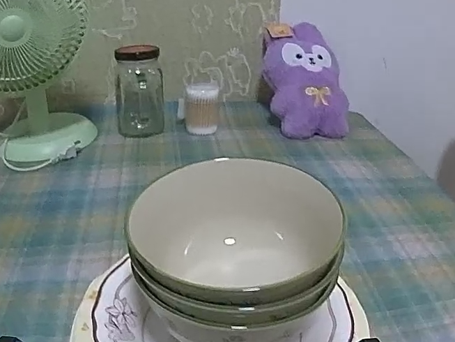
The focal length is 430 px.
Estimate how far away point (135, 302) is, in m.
0.310
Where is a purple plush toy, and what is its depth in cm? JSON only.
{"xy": [310, 82], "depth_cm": 65.0}
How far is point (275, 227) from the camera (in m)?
0.273
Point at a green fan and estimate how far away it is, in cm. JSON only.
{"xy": [14, 54], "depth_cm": 48.9}
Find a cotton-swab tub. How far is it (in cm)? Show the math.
Position in the image: (202, 110)
Edges: (198, 83), (198, 135)
Apparent size = 135 - 83 = 52 px
True size: about 8.3 cm
Depth = focal length * true size / apparent size = 430 * 8.3 / 52 = 68.6 cm
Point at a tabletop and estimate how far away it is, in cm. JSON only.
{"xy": [24, 236], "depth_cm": 44.9}
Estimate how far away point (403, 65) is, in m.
0.760
